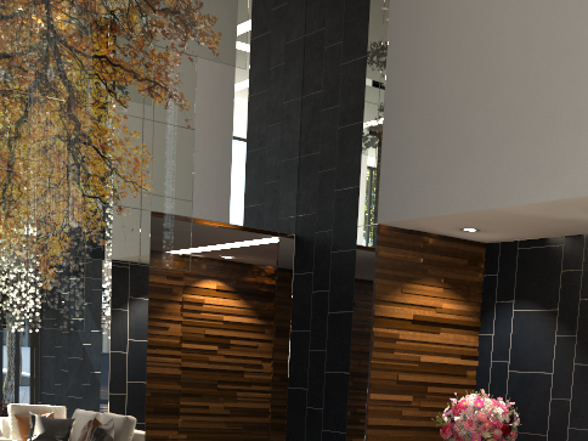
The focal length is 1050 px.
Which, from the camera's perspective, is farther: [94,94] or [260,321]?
[260,321]

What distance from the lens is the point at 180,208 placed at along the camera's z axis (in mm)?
9203

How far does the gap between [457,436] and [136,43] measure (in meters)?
4.08

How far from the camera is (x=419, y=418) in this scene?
9.79 meters

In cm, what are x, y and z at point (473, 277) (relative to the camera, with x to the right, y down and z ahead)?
(171, 51, 1026)

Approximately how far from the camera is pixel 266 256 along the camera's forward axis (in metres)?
13.0

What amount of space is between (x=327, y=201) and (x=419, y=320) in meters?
1.46

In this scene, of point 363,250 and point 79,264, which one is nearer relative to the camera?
point 79,264

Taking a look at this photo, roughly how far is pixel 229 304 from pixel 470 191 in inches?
221

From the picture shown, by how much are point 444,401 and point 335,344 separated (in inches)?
45.9

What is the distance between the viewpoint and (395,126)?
9.68 metres

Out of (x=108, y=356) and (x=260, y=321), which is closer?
(x=108, y=356)

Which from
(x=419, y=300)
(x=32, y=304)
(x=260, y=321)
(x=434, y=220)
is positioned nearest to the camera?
(x=32, y=304)

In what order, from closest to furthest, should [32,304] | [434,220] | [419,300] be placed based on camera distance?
[32,304]
[434,220]
[419,300]

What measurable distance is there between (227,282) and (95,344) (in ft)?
13.8

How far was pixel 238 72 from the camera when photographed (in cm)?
1070

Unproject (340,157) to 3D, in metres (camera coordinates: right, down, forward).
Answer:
(0.44, -0.56, 10.35)

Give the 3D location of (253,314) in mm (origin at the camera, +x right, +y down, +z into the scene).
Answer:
(-534, 1168, 13871)

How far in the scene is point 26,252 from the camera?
334 inches

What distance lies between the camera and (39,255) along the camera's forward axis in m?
8.53

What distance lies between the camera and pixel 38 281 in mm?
8499

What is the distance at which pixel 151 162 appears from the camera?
9.11 m

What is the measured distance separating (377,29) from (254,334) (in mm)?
4991
